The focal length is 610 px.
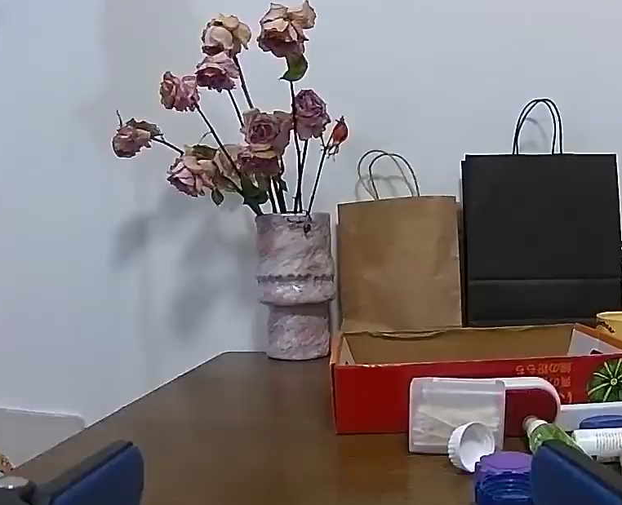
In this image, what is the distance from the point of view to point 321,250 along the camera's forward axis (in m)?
0.997

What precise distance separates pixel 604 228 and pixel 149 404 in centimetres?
71.8

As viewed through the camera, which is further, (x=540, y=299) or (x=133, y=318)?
(x=133, y=318)

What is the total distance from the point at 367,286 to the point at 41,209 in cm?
71.9

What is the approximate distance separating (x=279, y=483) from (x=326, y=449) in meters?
0.086

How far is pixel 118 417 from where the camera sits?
2.194ft

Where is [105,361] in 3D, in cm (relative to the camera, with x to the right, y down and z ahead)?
(-42.4, 21.8, 119.1)

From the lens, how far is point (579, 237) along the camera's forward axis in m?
0.891

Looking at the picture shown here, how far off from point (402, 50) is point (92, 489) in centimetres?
105.7

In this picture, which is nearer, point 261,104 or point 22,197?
point 261,104

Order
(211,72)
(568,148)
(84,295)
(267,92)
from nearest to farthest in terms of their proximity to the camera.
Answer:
(211,72), (568,148), (267,92), (84,295)

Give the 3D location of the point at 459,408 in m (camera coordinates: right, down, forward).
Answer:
(0.127, 0.133, 0.499)

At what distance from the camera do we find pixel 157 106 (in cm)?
115.7

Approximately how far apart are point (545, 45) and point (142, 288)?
2.922 feet

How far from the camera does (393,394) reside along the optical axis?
0.577 m

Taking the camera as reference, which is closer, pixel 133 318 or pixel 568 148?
pixel 568 148

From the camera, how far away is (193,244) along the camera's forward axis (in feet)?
3.758

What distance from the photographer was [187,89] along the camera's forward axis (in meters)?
0.933

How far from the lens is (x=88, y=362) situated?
1200mm

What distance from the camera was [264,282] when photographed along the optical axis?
3.253 feet

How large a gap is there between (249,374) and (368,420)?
341 millimetres

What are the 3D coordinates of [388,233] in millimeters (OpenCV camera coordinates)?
(128, -32, 1013)

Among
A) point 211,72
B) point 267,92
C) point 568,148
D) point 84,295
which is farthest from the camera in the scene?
point 84,295
